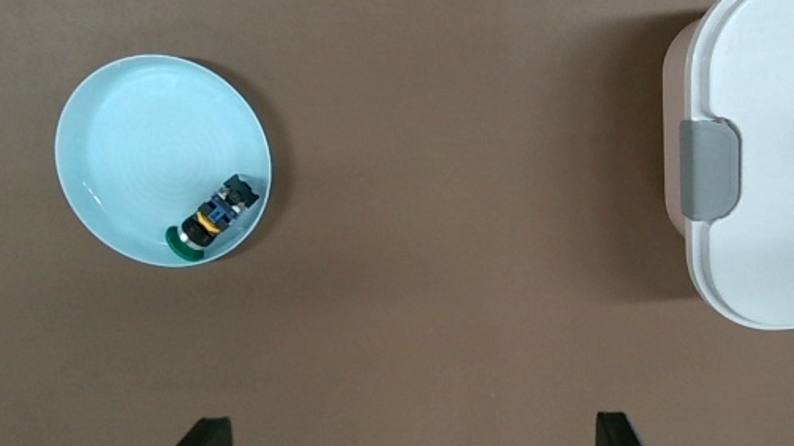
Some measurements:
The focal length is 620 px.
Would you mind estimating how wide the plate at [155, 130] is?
7.3 inches
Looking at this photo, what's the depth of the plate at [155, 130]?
21.1 inches
